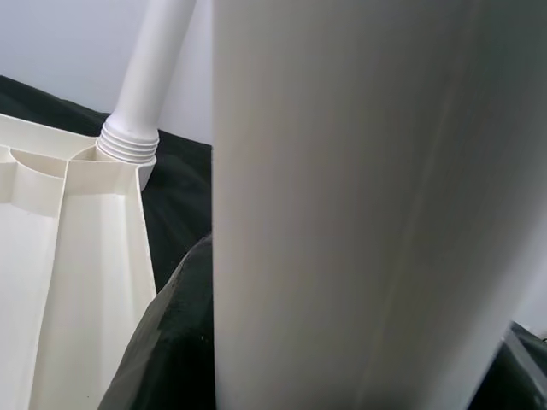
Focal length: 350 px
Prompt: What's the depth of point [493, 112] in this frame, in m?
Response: 0.045 metres

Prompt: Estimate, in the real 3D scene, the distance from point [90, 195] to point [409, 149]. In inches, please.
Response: 14.7 inches

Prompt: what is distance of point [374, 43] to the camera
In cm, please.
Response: 4.3 centimetres

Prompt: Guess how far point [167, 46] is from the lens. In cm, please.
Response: 36.4 centimetres

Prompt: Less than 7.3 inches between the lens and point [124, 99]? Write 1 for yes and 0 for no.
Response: 0

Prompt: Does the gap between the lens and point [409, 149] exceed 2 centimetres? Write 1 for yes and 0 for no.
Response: 1

